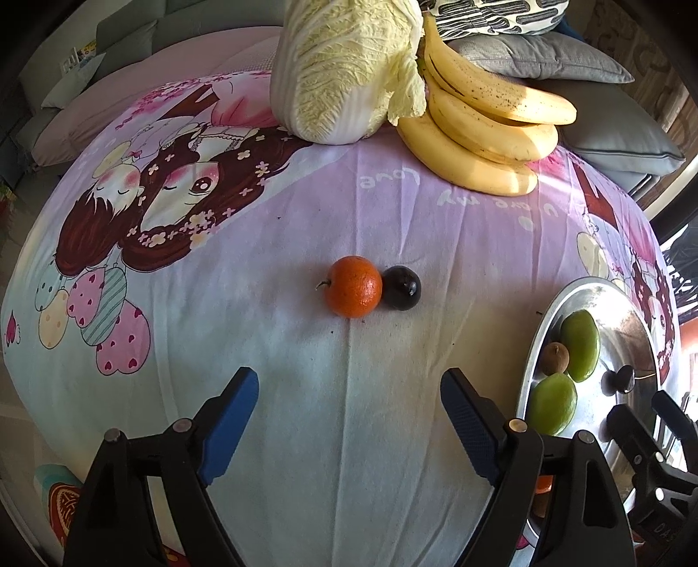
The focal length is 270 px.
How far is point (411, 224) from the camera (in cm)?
19.3
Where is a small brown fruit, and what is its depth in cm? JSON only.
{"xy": [553, 359], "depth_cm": 14.6}
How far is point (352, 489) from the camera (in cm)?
12.9
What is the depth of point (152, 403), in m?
0.138
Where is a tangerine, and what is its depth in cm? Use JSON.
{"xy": [352, 284], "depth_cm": 14.6}
